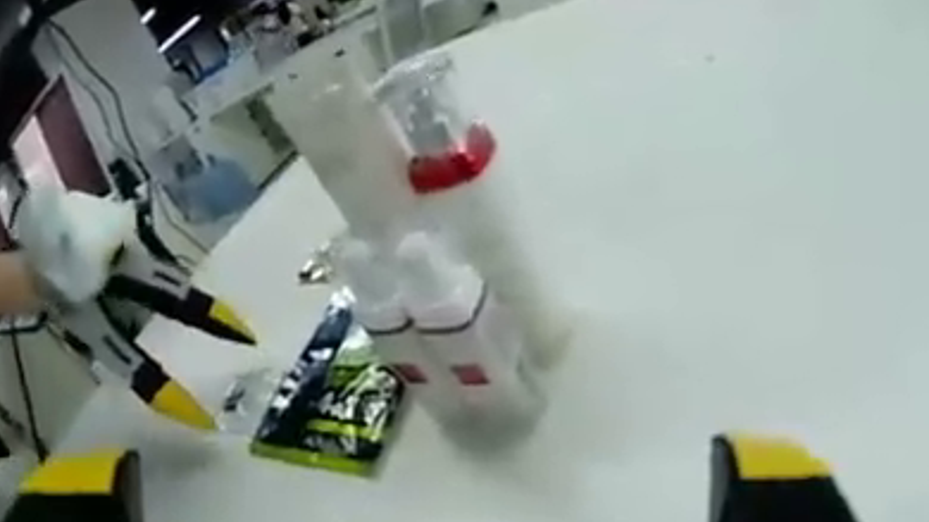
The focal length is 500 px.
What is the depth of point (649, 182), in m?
0.348
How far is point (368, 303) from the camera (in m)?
0.214
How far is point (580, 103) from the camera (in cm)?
51.6
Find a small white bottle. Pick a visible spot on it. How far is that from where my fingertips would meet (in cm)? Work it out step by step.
Where the fingertips would meet: pixel (465, 430), depth ~ 12.8 cm
Small white bottle: pixel (468, 334), depth ~ 20.0 cm
Ahead = object depth - fingertip depth = 20.0 - 12.8 = 7.2 cm
Right of the fingertips ~ 0.6 cm
Down from the fingertips ~ -1.1 cm
Straight-line distance = sqrt(ahead**2 + right**2 + down**2) = sqrt(7.2**2 + 0.6**2 + (-1.1)**2) = 7.3 cm
